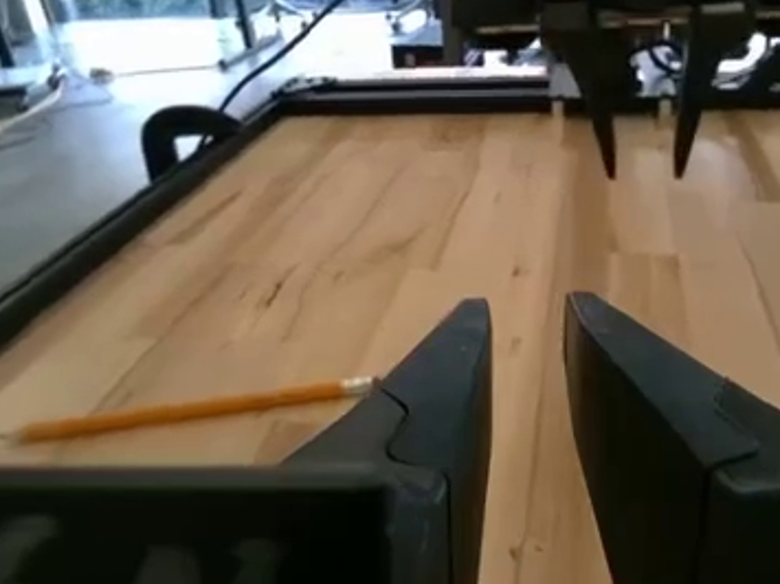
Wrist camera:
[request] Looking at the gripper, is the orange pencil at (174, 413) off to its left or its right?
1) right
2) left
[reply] 2) left
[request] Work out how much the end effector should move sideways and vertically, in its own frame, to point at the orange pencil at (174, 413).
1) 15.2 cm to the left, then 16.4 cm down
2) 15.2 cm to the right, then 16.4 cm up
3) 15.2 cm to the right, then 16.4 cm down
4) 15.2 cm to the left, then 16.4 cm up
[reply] 1) 15.2 cm to the left, then 16.4 cm down
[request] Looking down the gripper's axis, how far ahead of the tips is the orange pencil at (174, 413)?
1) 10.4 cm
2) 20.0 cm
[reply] 2) 20.0 cm
